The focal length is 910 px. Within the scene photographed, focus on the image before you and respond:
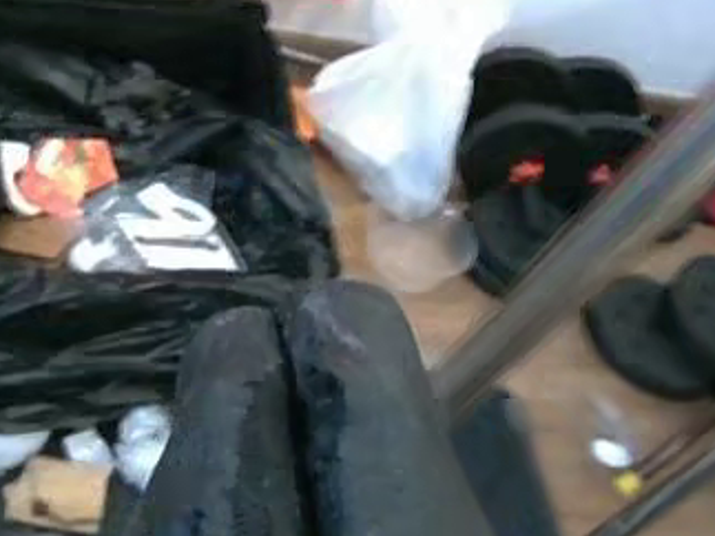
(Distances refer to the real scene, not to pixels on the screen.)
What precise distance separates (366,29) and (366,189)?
0.282 m

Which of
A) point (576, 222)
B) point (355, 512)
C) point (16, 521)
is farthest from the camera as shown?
point (16, 521)

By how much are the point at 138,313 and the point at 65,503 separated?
195 mm

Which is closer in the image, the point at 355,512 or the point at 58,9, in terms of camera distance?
the point at 355,512

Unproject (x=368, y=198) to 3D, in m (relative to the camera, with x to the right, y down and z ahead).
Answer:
(0.017, -0.103, 1.321)

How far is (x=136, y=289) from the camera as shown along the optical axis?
0.851 m

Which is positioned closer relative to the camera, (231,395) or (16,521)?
(231,395)

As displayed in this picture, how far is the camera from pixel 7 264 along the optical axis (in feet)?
2.684

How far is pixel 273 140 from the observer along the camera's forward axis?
0.976 meters

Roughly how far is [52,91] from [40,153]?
0.072m

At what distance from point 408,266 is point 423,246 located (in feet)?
0.171

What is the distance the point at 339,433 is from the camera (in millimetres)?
74

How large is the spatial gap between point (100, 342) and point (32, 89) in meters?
0.299

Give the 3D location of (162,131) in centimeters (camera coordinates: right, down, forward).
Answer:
(-21.6, -15.2, 97.8)

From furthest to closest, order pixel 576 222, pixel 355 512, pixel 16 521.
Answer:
pixel 16 521 > pixel 576 222 > pixel 355 512

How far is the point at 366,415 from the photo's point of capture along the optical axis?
7.4cm

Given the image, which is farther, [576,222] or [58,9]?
[58,9]

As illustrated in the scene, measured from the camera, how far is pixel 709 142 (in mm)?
241

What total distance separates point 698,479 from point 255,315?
61.5 centimetres

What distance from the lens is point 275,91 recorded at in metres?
1.017

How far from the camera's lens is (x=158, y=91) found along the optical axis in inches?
38.31

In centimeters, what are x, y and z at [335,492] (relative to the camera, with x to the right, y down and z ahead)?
(-0.2, 1.8, 7.3)

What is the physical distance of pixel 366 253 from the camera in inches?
49.35
